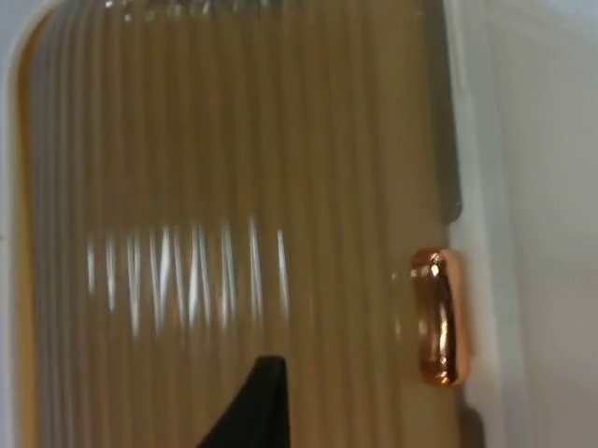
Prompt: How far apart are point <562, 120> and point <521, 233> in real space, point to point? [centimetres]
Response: 6.5 cm

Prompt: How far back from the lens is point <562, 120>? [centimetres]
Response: 25.5 cm

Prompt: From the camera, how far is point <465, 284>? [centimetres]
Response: 20.0 cm

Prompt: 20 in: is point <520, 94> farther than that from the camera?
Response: no

